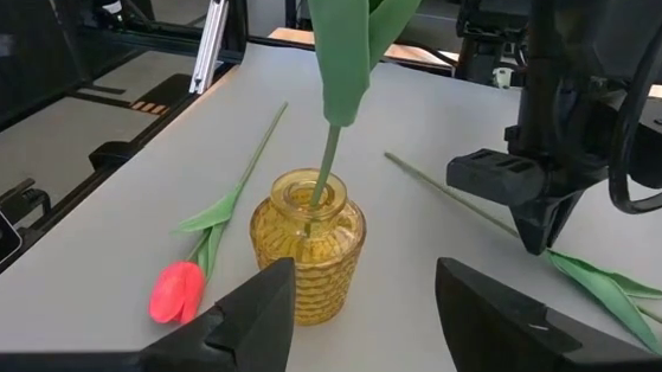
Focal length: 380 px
the yellow vase seen at <307, 243> offset left or right: 1 inch left
axial distance tip to the yellow vase seen at <307, 243>: 4 inches
